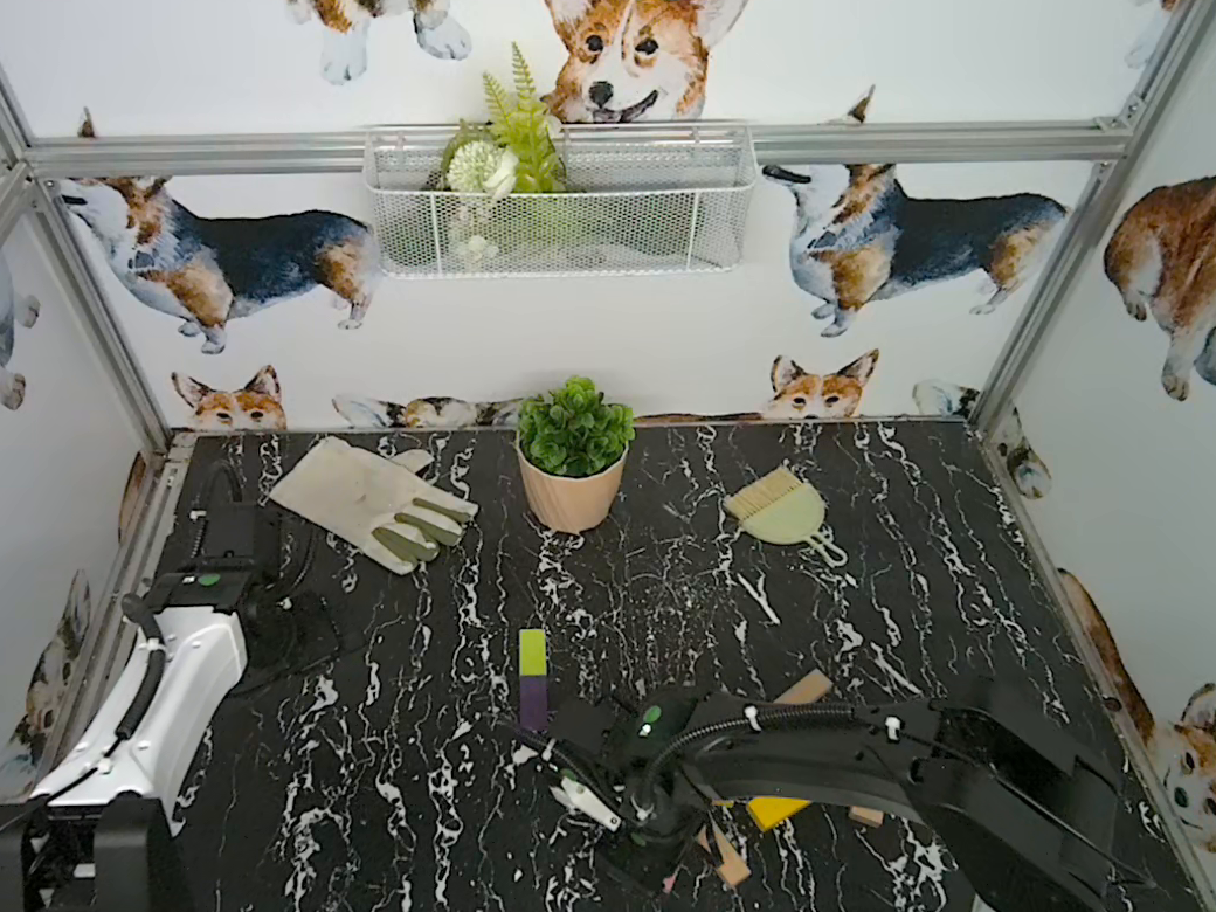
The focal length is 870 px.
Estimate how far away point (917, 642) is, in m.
1.02
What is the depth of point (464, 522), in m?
1.13
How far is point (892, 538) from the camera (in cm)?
112.1
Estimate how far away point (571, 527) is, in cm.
111.2
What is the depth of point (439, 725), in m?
0.96
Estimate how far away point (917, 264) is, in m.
1.09
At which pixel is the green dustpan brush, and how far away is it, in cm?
(786, 509), 114.5 cm
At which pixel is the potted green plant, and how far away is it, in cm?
(573, 443), 103.6 cm
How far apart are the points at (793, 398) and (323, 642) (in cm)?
78.1
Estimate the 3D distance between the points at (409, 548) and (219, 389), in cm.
37.6
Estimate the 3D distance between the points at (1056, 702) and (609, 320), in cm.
69.0
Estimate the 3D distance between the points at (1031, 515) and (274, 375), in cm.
105.6
